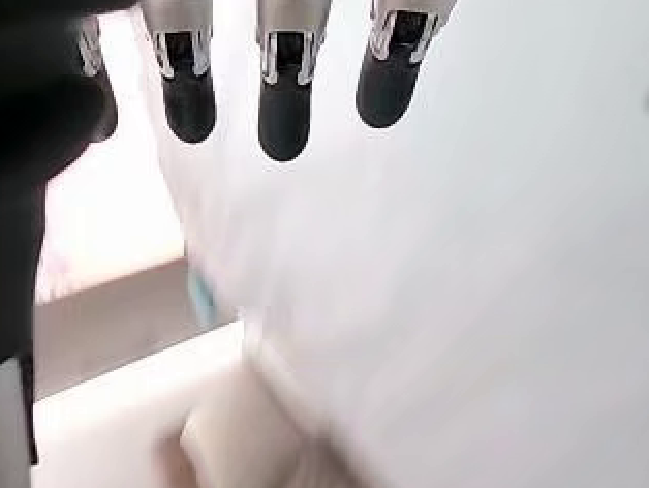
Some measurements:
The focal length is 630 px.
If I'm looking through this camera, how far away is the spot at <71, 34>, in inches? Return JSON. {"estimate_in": 2.4}
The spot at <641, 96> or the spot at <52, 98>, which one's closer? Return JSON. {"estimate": "spot at <52, 98>"}
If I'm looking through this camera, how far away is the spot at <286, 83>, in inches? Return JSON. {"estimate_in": 6.4}
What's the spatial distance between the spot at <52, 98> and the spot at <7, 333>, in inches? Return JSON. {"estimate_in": 1.3}
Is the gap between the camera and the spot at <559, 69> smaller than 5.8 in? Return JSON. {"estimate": false}
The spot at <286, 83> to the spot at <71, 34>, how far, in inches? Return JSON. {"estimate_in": 4.1}
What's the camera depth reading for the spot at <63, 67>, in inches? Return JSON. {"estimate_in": 2.5}
